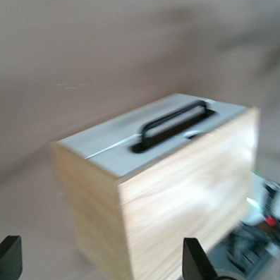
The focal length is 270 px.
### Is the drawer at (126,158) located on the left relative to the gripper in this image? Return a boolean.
False

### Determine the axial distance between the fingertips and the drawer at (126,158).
9.6 inches

